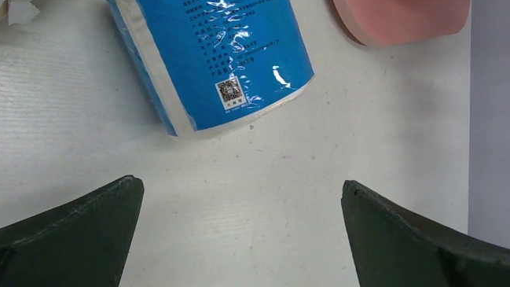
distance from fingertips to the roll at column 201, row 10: 3.6 inches
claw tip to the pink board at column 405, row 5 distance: 16.5 inches
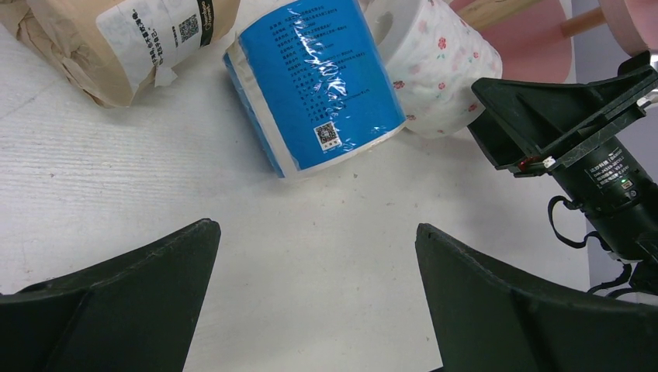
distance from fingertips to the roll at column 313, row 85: 4.1 inches
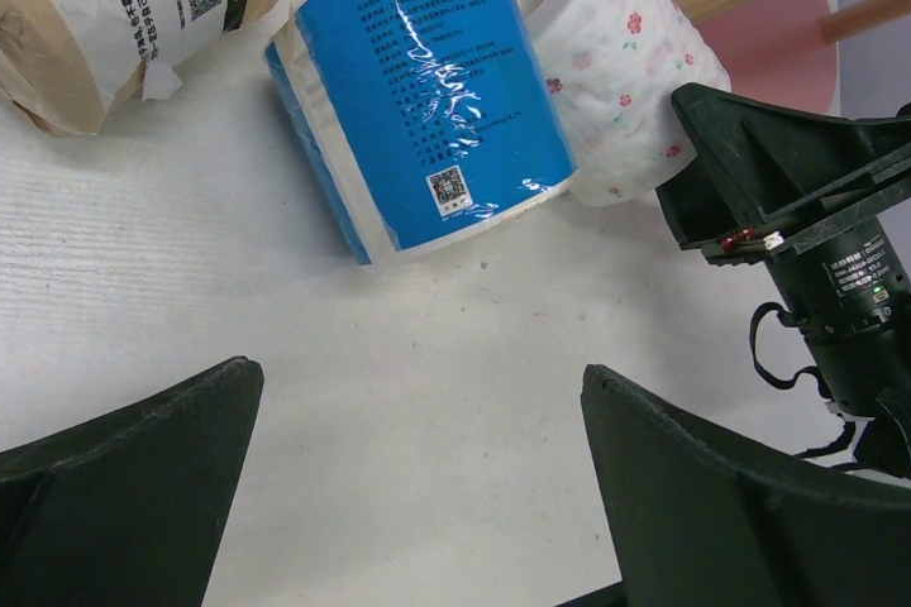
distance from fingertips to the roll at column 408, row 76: 4.3 inches
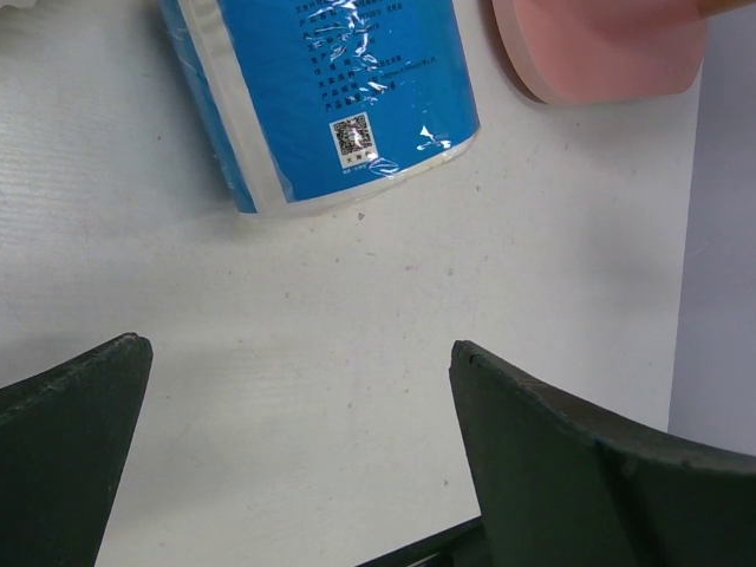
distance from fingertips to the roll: 3.4 inches
